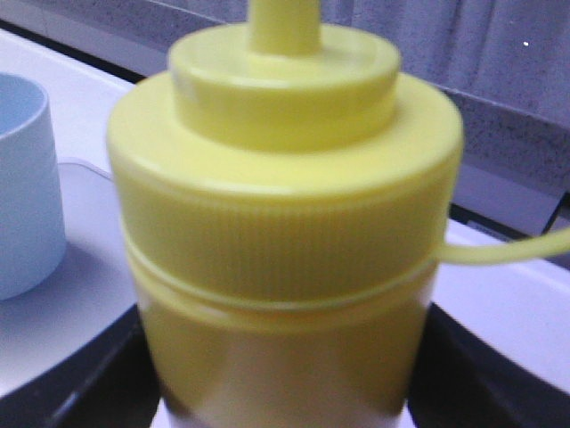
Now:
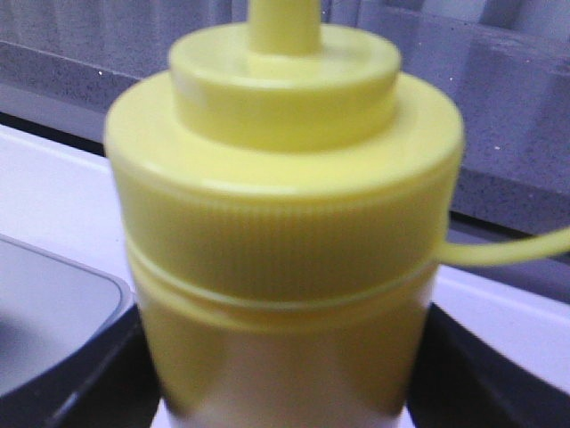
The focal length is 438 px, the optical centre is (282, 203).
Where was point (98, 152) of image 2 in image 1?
hidden
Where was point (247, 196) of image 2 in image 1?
moved
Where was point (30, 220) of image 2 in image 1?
hidden
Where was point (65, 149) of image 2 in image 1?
hidden
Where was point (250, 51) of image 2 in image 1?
moved
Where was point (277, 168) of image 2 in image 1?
moved
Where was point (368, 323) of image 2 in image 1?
on the gripper
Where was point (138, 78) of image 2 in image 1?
hidden
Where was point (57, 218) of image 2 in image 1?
hidden
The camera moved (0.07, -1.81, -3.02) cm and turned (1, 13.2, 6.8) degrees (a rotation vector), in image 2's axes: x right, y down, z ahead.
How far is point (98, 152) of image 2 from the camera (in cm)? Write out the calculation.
In image 1: hidden, so can't triangulate
Estimated depth ≈ 45.4 cm
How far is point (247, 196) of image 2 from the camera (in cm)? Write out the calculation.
In image 1: it moved, so can't triangulate
Estimated depth ≈ 5.3 cm
